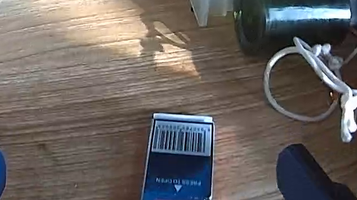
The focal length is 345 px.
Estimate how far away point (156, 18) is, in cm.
19.8
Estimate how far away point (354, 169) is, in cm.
12.8
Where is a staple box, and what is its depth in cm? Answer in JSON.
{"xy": [179, 171], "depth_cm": 13.0}
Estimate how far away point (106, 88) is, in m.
0.17
